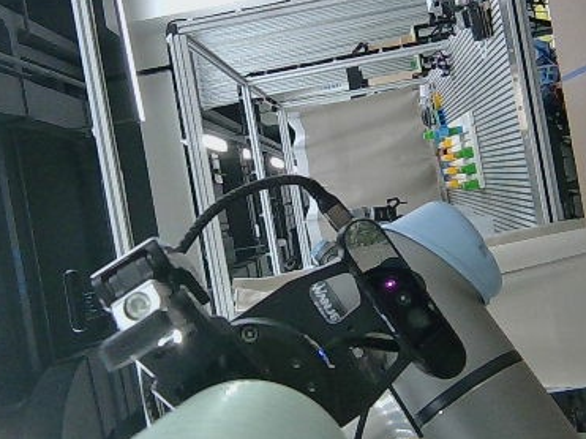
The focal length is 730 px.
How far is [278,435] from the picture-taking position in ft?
0.63

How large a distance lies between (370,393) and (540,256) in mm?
1670

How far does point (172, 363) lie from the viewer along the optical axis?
0.34 meters

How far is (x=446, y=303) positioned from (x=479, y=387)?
0.06 metres

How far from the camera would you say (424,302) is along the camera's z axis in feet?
1.25

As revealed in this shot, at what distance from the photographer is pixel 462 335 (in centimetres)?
46.1

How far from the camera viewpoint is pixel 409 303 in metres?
0.38

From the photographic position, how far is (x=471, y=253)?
49.9 cm

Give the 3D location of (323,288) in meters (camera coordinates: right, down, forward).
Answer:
(0.017, 0.039, 0.412)

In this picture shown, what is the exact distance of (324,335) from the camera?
0.40m

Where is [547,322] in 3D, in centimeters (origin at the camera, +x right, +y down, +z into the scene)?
(68.4, 27.8, 195.5)

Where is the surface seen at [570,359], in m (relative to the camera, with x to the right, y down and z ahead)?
(0.743, 0.373, 1.946)

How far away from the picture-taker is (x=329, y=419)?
24.0cm

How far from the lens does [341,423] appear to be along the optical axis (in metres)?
0.40
